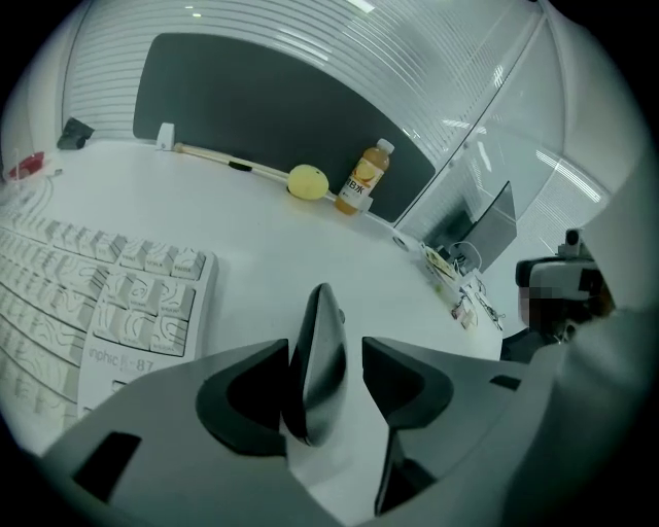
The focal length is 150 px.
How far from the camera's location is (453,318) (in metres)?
0.287

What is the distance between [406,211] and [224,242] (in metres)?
0.527

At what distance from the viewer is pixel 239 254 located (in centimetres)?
13.5

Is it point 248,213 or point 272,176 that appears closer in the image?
point 248,213

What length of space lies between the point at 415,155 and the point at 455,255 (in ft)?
1.452

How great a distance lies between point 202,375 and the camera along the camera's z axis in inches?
1.81

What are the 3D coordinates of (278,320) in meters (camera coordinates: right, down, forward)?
(-0.038, 0.045, 0.116)

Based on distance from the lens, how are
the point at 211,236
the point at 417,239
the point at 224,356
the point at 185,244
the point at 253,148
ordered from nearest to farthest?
the point at 224,356 → the point at 185,244 → the point at 211,236 → the point at 253,148 → the point at 417,239

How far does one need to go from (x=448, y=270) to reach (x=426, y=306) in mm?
167

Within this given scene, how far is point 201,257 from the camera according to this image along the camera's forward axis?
8.5 centimetres

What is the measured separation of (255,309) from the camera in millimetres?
111

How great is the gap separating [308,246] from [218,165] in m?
0.250

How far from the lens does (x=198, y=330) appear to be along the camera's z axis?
0.066 m

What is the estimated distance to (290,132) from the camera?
24.6 cm

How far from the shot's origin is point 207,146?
21.5 centimetres

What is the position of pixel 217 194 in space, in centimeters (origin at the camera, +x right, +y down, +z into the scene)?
(-15.0, -9.6, 17.7)

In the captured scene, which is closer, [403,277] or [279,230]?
[279,230]
